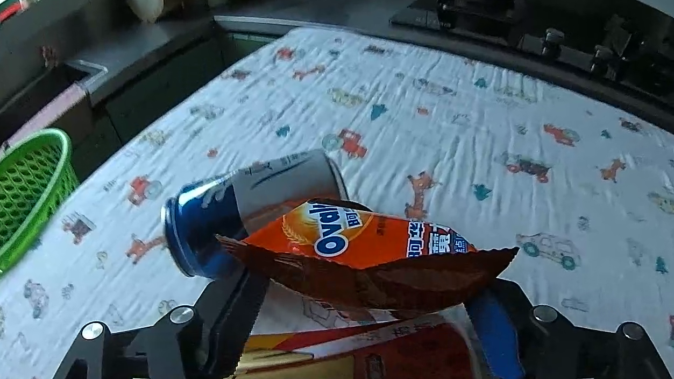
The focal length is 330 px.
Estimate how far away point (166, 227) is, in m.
0.165
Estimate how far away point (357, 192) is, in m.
0.260
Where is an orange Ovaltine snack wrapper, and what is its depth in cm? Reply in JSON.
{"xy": [339, 254], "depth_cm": 9.2}
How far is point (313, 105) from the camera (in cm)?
35.6
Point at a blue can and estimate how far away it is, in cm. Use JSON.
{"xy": [231, 205], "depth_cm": 16.8}
